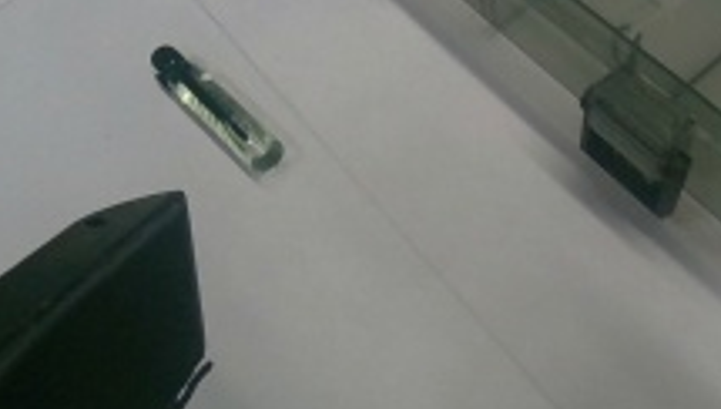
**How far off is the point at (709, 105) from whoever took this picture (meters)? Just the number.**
0.125

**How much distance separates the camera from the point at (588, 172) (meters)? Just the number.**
0.171

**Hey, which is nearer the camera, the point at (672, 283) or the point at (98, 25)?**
point at (672, 283)

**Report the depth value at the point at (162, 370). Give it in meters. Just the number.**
0.086

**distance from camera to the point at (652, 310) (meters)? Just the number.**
0.154

